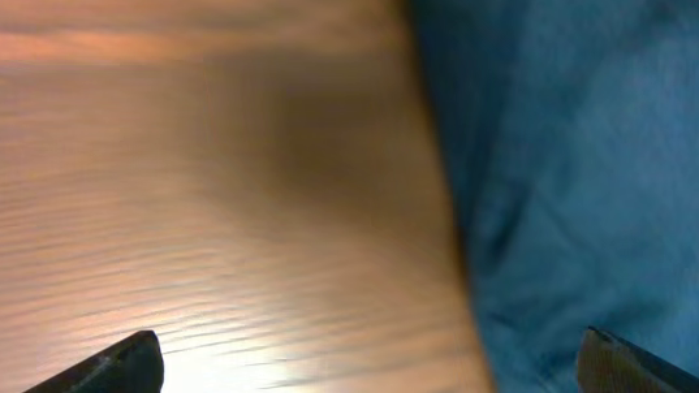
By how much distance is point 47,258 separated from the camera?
7.44 inches

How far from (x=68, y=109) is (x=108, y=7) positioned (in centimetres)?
5.1

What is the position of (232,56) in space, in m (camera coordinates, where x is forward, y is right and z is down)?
(0.205, -0.056, -0.067)

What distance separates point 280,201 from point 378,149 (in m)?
0.06

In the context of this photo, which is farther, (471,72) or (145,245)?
(471,72)

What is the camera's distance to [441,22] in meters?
0.21

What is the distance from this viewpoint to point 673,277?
22.2 cm

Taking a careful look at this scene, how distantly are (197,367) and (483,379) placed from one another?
5.55 inches

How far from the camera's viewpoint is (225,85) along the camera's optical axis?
20.4 centimetres

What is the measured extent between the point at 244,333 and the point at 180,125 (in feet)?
0.33

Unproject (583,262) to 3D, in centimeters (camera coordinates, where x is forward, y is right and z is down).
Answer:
(21.8, 12.4, 3.5)

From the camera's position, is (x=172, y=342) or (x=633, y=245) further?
(x=633, y=245)

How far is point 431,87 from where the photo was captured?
21.7 cm

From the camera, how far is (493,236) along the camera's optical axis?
21.3 centimetres

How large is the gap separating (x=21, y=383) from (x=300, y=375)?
11.9 cm

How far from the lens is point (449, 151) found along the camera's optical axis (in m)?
0.21

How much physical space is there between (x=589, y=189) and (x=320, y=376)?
17.0 centimetres

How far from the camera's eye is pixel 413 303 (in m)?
0.21

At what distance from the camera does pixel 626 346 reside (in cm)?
7.7

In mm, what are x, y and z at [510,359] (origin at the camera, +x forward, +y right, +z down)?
(209, 82, 83)
